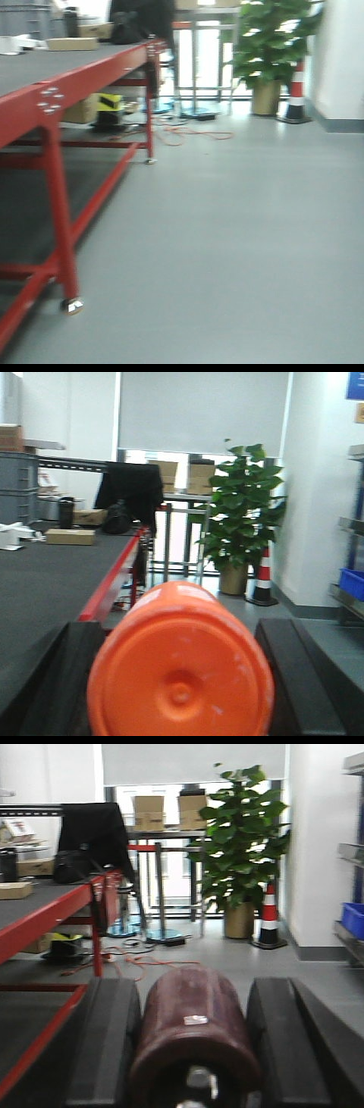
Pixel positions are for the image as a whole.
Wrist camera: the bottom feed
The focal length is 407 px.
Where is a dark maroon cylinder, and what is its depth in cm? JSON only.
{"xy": [193, 1034], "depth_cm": 8.8}
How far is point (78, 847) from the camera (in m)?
2.44
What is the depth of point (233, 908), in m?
3.19
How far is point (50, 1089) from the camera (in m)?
0.07
